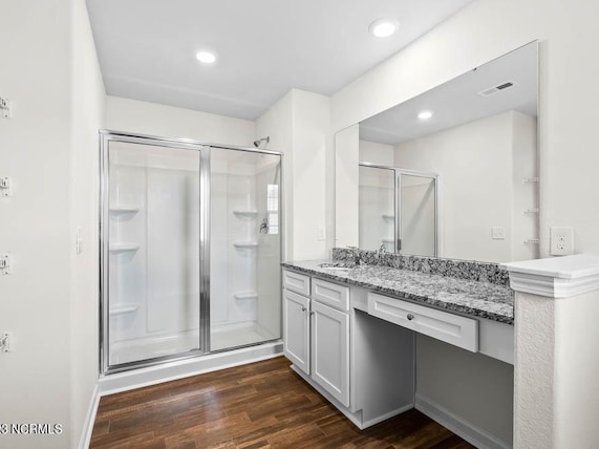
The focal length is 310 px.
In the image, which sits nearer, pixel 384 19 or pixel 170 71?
pixel 384 19

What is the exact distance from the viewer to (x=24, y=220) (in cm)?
130

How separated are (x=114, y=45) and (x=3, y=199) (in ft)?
4.77

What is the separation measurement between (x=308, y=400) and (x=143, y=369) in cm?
129

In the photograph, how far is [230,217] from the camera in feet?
9.83

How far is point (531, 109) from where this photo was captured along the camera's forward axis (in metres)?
1.46

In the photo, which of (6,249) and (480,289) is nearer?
(6,249)

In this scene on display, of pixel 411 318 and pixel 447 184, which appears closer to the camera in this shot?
pixel 411 318

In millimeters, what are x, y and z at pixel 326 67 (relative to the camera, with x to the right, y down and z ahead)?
(217, -1234, 2438)

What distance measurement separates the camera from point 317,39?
209cm

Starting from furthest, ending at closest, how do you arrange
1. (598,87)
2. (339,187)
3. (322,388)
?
(339,187) > (322,388) > (598,87)

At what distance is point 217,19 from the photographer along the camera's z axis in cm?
191

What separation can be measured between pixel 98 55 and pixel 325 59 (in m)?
1.66

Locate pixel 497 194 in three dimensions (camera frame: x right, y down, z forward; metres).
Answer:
(1.06, -0.16, 1.64)

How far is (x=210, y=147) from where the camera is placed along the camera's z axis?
273 cm

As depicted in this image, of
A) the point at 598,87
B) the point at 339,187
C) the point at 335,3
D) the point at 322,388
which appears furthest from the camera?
the point at 339,187

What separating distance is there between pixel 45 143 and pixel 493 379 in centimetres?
239

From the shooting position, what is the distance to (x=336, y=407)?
2.01 metres

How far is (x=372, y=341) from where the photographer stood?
1.86 m

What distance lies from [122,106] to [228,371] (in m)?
2.64

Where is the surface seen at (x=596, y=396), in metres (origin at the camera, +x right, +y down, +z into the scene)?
(0.92, 0.53, 0.95)

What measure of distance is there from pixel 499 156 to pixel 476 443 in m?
1.54

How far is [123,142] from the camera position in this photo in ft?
7.96
